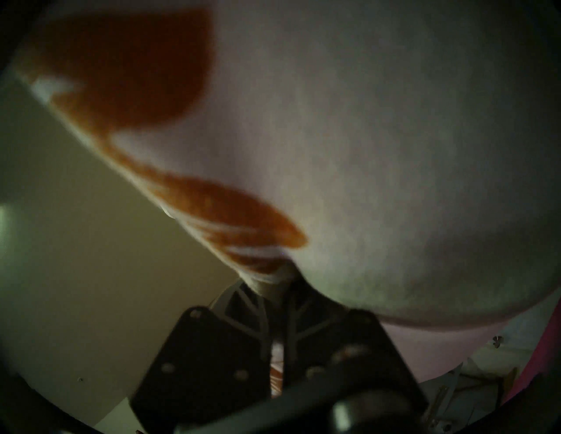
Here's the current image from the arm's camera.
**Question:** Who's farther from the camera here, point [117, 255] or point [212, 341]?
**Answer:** Point [117, 255]

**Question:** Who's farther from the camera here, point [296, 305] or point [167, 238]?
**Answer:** Point [167, 238]

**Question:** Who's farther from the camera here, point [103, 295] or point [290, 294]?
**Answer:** Point [103, 295]

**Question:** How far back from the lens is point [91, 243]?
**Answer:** 1.32 m

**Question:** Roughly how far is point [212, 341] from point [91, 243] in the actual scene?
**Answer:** 1.83 m

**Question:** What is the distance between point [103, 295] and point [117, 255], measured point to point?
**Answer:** 0.33 m

